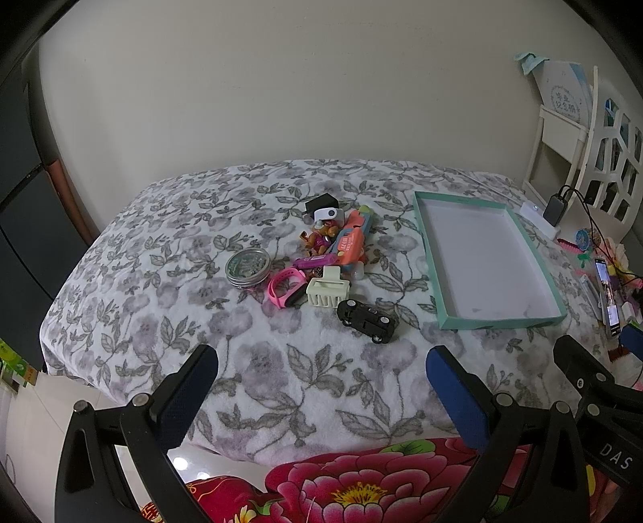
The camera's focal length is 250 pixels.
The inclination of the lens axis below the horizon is 45 deg.
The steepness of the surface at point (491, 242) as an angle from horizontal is 0 deg.
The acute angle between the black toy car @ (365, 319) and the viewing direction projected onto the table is 49 deg.
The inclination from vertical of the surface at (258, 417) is 90 deg.
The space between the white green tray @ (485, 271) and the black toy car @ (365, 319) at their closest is 61 mm.
